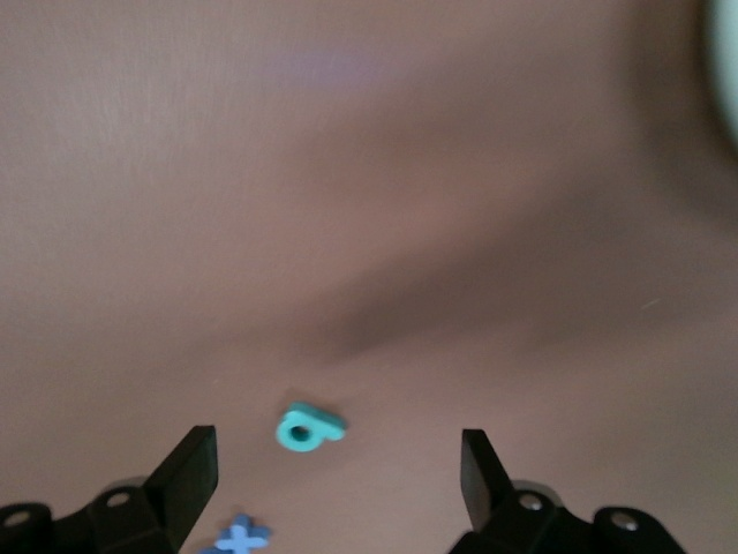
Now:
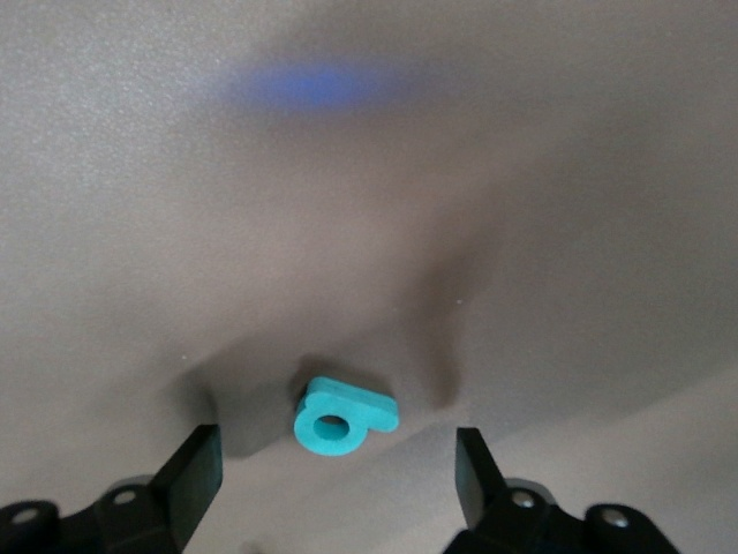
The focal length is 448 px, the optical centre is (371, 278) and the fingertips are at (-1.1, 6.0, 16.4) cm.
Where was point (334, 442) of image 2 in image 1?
[301, 443]
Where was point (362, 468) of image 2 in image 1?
[317, 461]
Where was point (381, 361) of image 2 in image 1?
[336, 396]
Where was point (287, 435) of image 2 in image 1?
[270, 435]
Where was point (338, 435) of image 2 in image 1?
[304, 439]
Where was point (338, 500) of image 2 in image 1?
[299, 480]
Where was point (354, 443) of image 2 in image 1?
[314, 445]
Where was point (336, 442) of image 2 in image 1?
[302, 443]
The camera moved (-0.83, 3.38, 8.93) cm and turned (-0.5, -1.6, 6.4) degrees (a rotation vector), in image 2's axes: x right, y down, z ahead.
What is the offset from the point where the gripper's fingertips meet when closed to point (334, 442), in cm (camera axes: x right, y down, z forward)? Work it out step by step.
Same point in image 1: (301, 443)
Lens distortion: small
Corrected for the turn = (301, 443) rotated by (0.5, 1.6, -6.4) degrees = (332, 444)
Parallax in x = 332 - 334 = -2 px, too small to triangulate
Depth by eye ~ 14.7 cm
Right of the camera = (x - centre x) * depth / focal length = (334 - 371) * 14.7 / 448 = -1.2 cm
Down from the camera = (y - centre y) * depth / focal length = (442 - 278) * 14.7 / 448 = 5.4 cm
Offset = (right, down, depth) - fingertips = (-1.2, 5.4, 14.7) - (-1.1, 6.0, 16.4) = (-0.1, -0.6, -1.7) cm
Would closing now pinch that exact spot? yes
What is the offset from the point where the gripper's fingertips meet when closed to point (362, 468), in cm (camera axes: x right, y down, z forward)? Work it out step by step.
Same point in image 1: (317, 461)
Lens distortion: small
Corrected for the turn = (317, 461) rotated by (0.5, 1.6, -6.4) degrees = (350, 460)
Parallax in x = 350 - 362 = -12 px
Pixels from centre = 350 - 371 = -21 px
Depth = (focal length * move right - pixels from centre * move ahead) / parallax = (448 * (-0.83) - (-21) * 8.93) / (-12) = (-371.84 - (-187.53)) / (-12) = -184.31 / (-12) = 15.4 cm
Right of the camera = (x - centre x) * depth / focal length = (362 - 371) * 15.4 / 448 = -0.3 cm
Down from the camera = (y - centre y) * depth / focal length = (468 - 278) * 15.4 / 448 = 6.5 cm
Offset = (right, down, depth) - fingertips = (-0.3, 6.5, 15.4) - (-1.1, 6.0, 16.4) = (0.8, 0.5, -1.0) cm
Would closing now pinch that exact spot? yes
